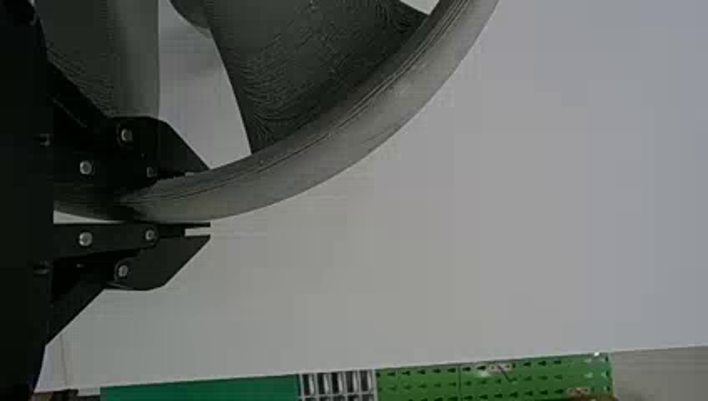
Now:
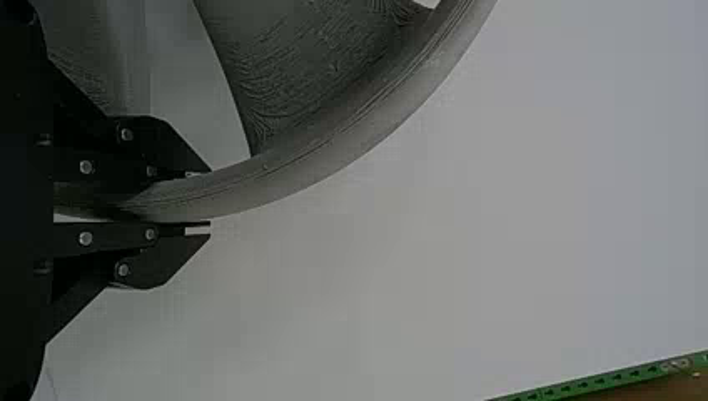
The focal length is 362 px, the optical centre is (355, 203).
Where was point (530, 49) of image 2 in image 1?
[450, 154]
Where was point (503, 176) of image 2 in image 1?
[416, 237]
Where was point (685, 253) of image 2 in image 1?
[527, 313]
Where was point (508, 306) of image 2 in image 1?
[403, 328]
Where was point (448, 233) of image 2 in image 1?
[370, 269]
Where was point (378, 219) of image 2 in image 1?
[323, 250]
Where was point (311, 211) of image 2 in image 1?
[277, 235]
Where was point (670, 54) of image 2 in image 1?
[540, 178]
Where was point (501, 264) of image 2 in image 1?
[403, 298]
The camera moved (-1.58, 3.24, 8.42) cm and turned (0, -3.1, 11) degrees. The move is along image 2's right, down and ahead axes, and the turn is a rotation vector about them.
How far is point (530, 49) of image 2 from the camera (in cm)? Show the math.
Match in image 1: (450, 154)
Lens distortion: small
Corrected for the turn = (450, 154) rotated by (0, 3.1, -11) degrees = (460, 134)
Parallax in y = 134 − 49 = 85 px
Pixels from centre = 134 − 203 = -69 px
Depth = (focal length × move down − pixels from centre × move ahead) ÷ parallax = (362 × 3.24 − (-69) × 8.42) ÷ 85 = (1172.88 − (-580.98)) ÷ 85 = 1753.86 ÷ 85 = 20.6 cm
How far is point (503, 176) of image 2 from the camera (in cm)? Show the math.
Match in image 1: (416, 237)
Lens distortion: small
Corrected for the turn = (416, 237) rotated by (0, 3.1, -11) degrees = (442, 223)
Parallax in x = 442 − 503 = -61 px
Pixels from centre = 442 − 355 = 87 px
Depth = (focal length × move right − pixels from centre × move ahead) ÷ parallax = (362 × (-1.58) − 87 × 8.42) ÷ (-61) = (-571.96 − 732.54) ÷ (-61) = -1304.5 ÷ (-61) = 21.4 cm
